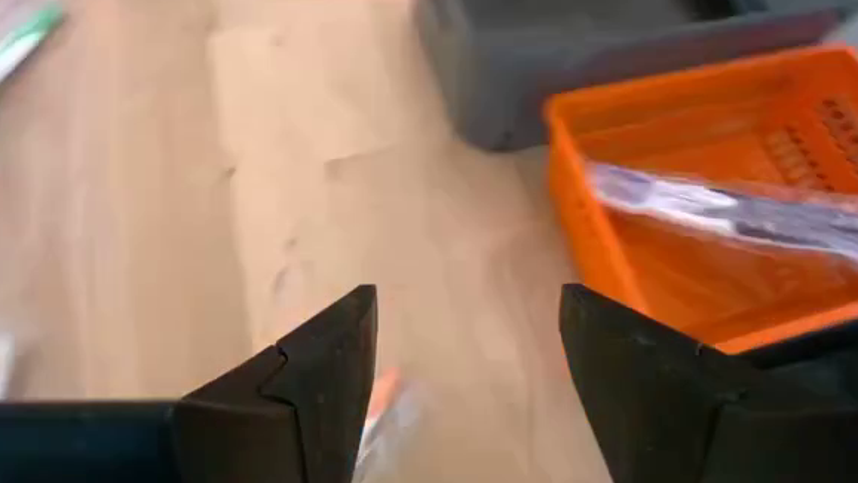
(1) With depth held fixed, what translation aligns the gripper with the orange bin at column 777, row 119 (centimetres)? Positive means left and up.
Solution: (-17.4, +1.8)
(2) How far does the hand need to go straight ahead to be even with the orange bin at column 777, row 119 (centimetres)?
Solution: 15.4
